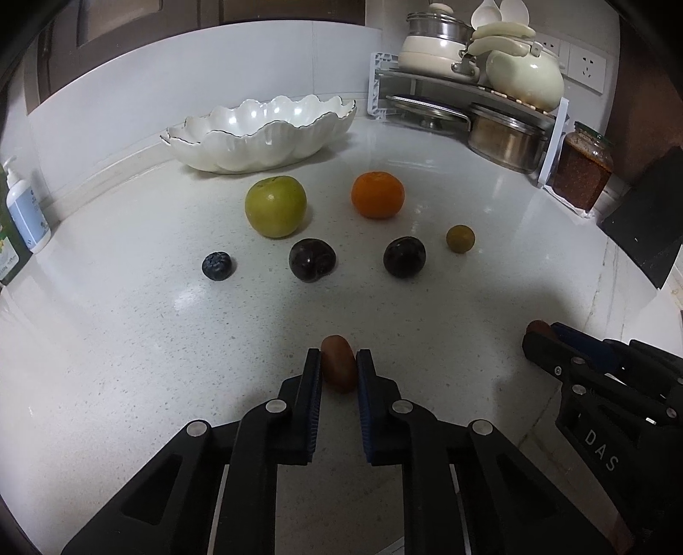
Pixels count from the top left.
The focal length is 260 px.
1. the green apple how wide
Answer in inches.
1.8 in
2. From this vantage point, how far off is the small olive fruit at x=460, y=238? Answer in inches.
7.1 in
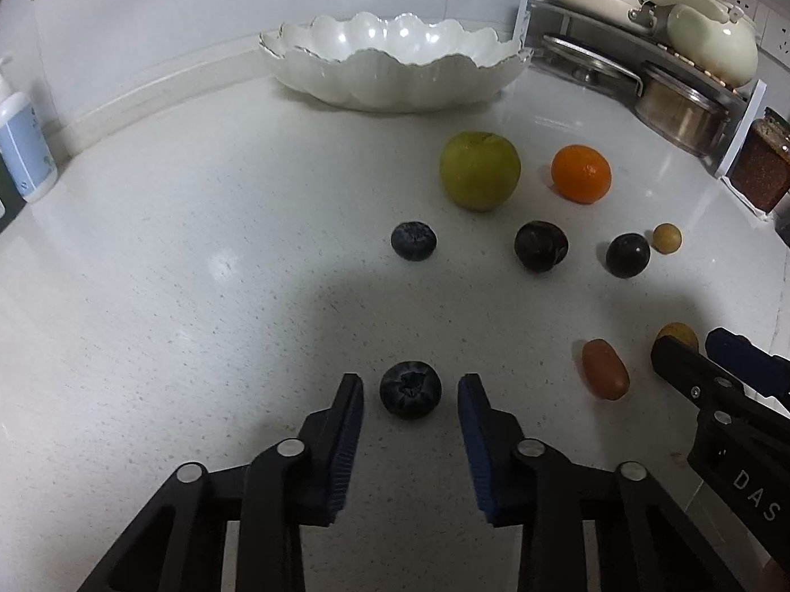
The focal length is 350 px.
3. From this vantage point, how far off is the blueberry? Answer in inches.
6.6 in
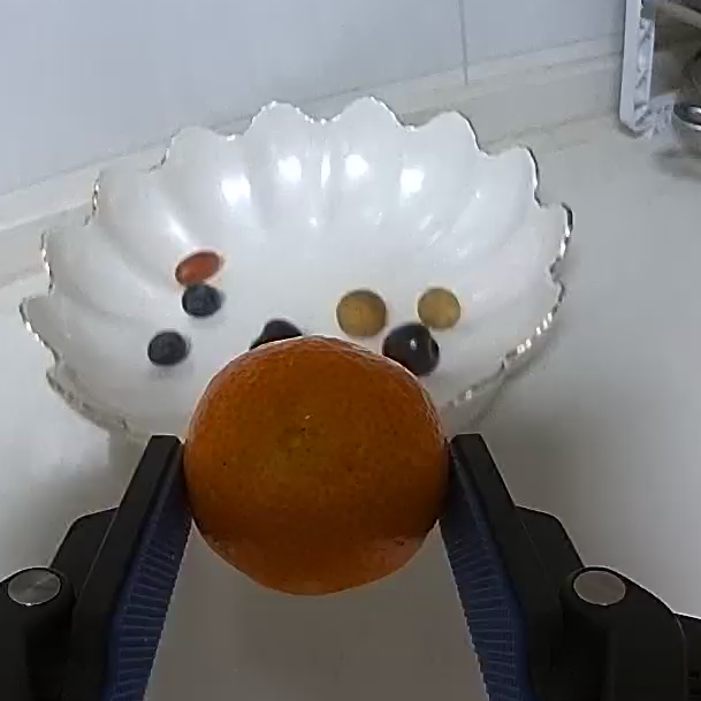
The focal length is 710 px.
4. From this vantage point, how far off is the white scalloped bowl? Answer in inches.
18.4 in
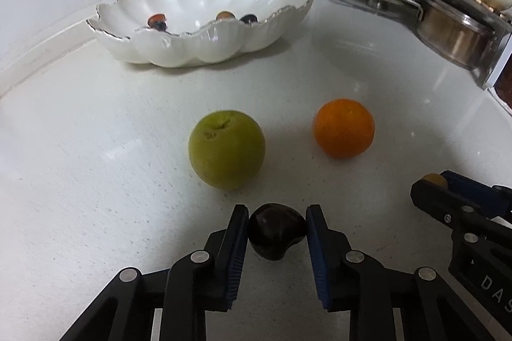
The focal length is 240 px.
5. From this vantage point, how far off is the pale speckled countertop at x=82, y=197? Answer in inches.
5.5 in
